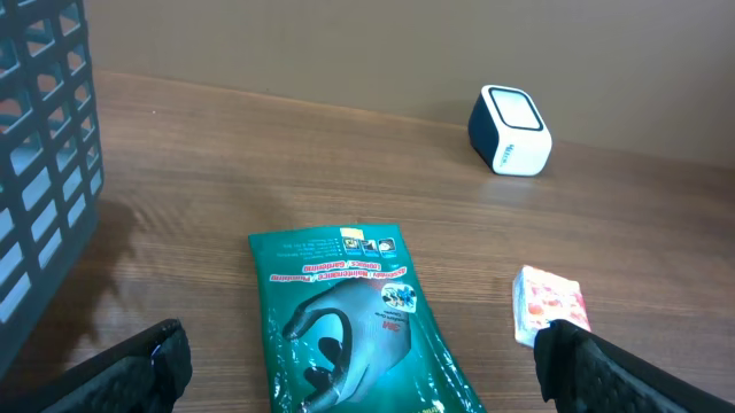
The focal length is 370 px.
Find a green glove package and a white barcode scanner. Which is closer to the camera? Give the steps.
Green glove package: at (358, 357), depth: about 24.4 cm
White barcode scanner: at (509, 132), depth: about 50.6 cm
Compare the depths: 24.4 < 50.6
Answer: green glove package
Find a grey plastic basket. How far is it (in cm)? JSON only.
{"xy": [52, 176], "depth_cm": 21.3}
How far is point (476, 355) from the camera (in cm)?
28.6
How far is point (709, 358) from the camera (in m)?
0.33
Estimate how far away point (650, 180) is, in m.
0.63
